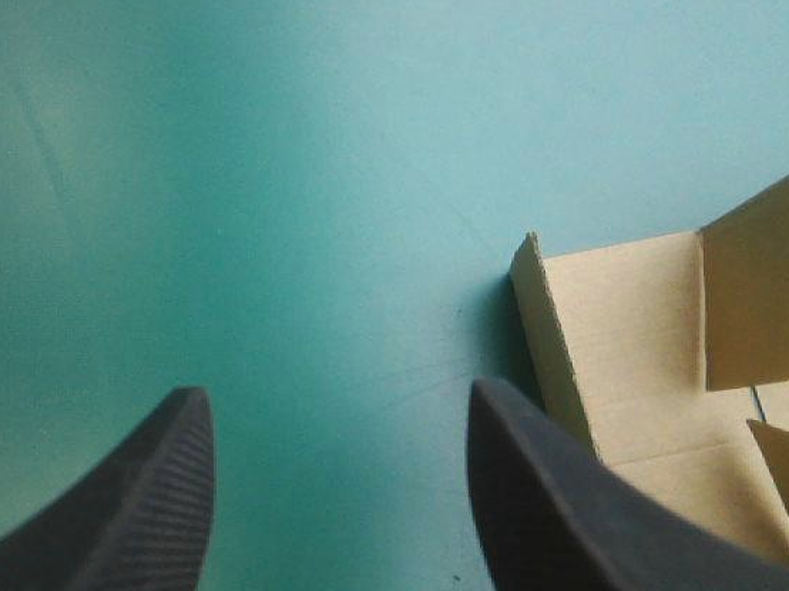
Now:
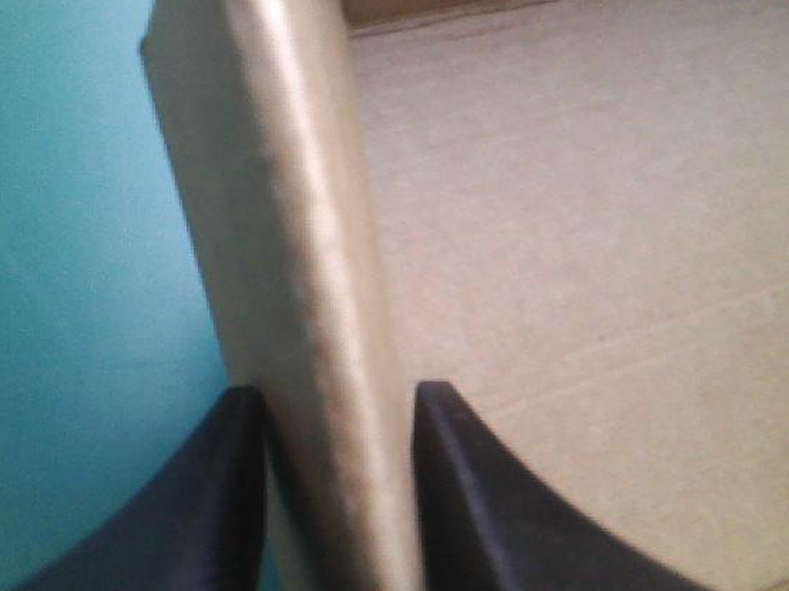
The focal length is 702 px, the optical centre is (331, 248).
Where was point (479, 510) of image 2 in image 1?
on the gripper
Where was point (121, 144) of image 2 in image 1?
[570, 147]
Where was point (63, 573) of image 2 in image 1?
on the gripper
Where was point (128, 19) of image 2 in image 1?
[563, 34]
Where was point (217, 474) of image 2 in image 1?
on the gripper
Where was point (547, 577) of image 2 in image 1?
on the gripper
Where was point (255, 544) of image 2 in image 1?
on the gripper
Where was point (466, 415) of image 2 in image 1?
on the gripper
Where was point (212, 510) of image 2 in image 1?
on the gripper
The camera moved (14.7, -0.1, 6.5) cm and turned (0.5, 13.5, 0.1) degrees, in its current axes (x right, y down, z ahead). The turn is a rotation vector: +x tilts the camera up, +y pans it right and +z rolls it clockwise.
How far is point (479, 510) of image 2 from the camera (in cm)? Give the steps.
In image 1: it moves with the camera, so can't triangulate
Depth by eye ≈ 7.8 cm
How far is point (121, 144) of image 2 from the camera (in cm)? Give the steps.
In image 1: (570, 147)
Lens distortion: small
Corrected for the turn = (570, 147) rotated by (-0.5, -13.5, -0.1) degrees = (396, 158)
Shift in x = 396 − 121 = 275 px
Pixels from centre = 396 − 331 = 65 px
Depth = (focal length × move right − pixels from centre × move ahead) ÷ shift = (702 × 14.7 − 65 × 6.5) ÷ 275 = (10319.4 − 422.5) ÷ 275 = 9896.9 ÷ 275 = 36.0 cm
